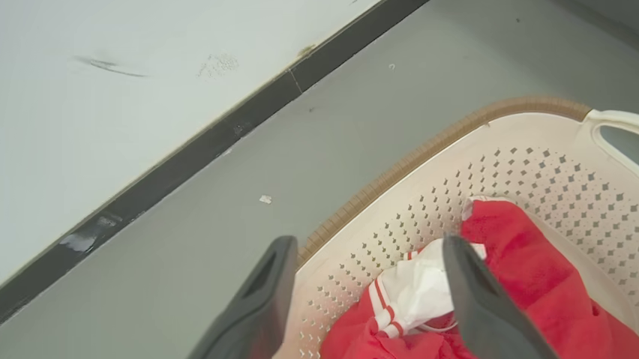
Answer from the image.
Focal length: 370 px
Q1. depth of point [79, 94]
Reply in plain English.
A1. Along the camera's viewing axis, point [79, 94] is 401 mm out.

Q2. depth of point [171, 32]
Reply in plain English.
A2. Along the camera's viewing axis, point [171, 32] is 405 mm out.

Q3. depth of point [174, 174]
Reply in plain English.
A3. Along the camera's viewing axis, point [174, 174] is 514 mm out.

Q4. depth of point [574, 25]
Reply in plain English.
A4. Along the camera's viewing axis, point [574, 25] is 434 mm out.

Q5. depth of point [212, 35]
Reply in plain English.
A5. Along the camera's viewing axis, point [212, 35] is 428 mm out.

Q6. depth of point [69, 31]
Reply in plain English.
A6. Along the camera's viewing axis, point [69, 31] is 362 mm out.

